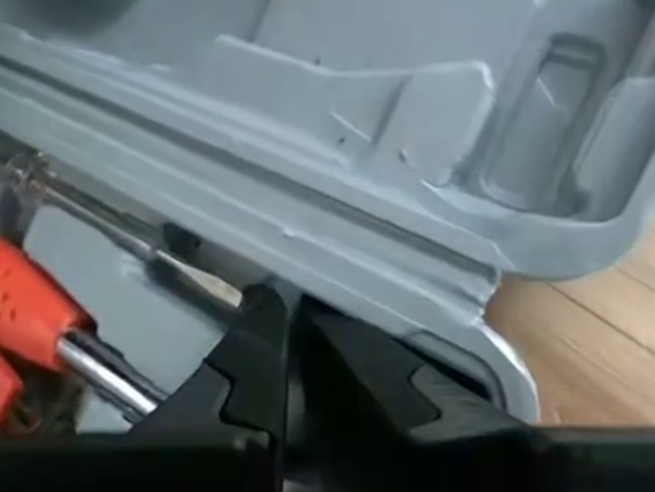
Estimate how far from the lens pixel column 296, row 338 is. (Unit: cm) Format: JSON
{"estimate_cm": 10.2}
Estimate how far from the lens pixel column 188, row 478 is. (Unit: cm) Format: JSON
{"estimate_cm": 3.3}
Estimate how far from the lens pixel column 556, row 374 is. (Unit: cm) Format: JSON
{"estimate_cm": 10.4}
